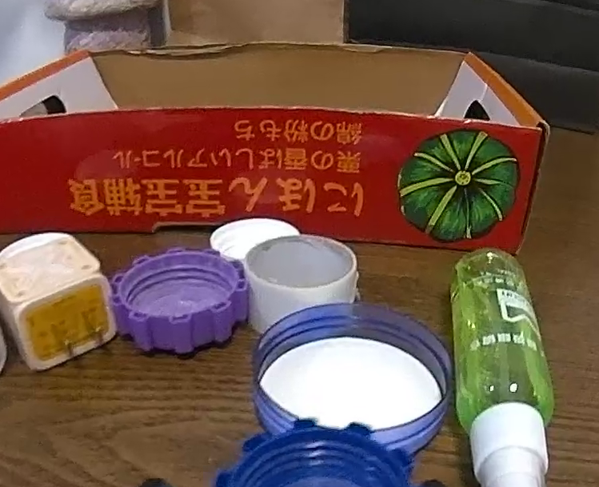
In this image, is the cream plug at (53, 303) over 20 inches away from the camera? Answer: no
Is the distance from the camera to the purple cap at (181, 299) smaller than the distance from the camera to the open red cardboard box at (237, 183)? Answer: yes
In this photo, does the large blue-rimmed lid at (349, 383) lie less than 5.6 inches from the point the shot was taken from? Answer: no
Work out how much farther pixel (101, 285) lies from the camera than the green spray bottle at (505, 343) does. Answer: Looks like 1.4 inches.
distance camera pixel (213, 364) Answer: That's 8.6 inches.
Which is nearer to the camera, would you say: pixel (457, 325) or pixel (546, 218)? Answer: Pixel (457, 325) is in front.
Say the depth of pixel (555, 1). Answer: 20.0 inches from the camera.
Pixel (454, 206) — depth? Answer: Maybe 11.5 inches.
